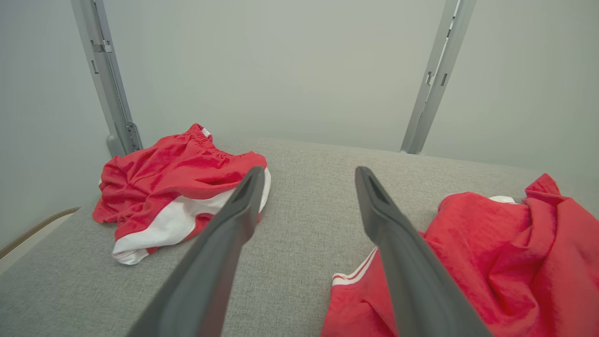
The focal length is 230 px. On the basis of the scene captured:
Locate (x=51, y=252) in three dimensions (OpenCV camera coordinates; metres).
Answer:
(-0.261, 0.096, 0.225)

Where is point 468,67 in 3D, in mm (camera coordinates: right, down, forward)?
(484, -271, 635)

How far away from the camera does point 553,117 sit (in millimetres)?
671

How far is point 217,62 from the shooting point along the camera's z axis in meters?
0.69

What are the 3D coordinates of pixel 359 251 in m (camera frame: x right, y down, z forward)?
(0.064, 0.095, 0.242)

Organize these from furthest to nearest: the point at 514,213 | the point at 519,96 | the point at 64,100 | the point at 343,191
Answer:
the point at 519,96, the point at 64,100, the point at 343,191, the point at 514,213

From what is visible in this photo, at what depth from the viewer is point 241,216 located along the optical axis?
0.08 meters

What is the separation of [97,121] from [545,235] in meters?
0.92

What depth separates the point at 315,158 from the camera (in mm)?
410

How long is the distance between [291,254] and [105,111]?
0.73 m

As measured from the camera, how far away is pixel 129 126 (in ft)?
2.62

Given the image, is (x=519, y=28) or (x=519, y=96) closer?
(x=519, y=28)

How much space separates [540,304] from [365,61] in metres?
0.63

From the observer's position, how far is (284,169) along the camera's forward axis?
368 mm

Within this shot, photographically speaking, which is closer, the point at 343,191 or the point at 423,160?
the point at 343,191

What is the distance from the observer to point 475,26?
1.923 ft

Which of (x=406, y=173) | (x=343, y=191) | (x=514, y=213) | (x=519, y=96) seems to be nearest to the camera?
(x=514, y=213)

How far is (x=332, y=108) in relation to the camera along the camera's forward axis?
2.384ft

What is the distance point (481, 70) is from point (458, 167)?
405 mm

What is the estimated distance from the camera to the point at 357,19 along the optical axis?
0.60m

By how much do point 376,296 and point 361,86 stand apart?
2.055ft

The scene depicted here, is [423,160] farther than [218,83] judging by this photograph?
No

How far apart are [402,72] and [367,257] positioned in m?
0.60
